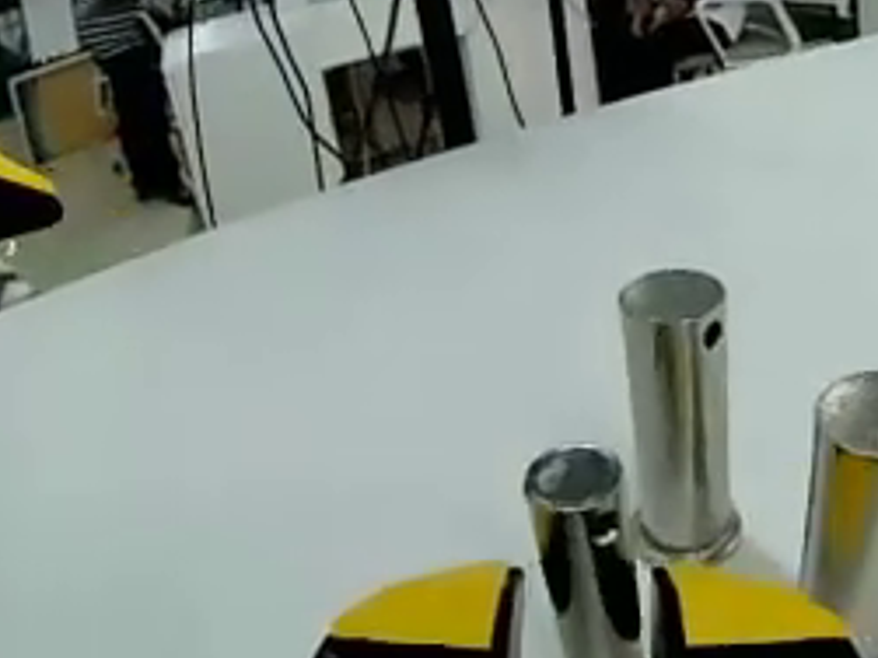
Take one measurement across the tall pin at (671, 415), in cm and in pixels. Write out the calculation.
Physical size ~ 1.7 cm
Edges: (635, 418), (726, 412)
Apparent size = sqrt((726 - 635)**2 + (418 - 412)**2) = 91 px
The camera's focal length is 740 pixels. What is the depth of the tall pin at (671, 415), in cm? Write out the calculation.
Distance from the camera = focal length * physical size / apparent size = 740 * 1.7 / 91 = 13.8 cm
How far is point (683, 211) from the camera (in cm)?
32.9
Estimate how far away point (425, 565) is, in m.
0.159
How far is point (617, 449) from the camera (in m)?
0.189
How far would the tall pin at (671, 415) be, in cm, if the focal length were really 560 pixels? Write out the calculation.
Distance from the camera = focal length * physical size / apparent size = 560 * 1.7 / 91 = 10.5 cm
